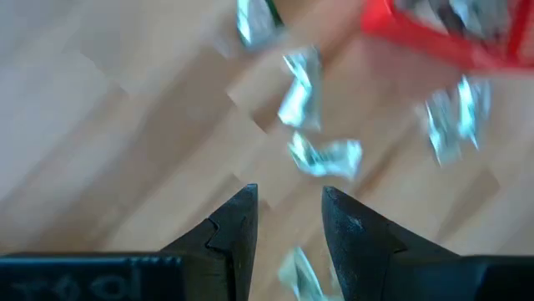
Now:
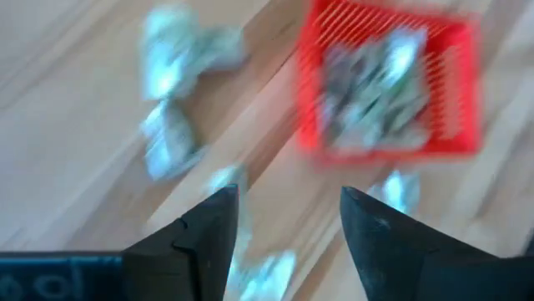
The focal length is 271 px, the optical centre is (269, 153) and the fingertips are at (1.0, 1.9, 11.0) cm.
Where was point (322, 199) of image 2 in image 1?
[389, 101]
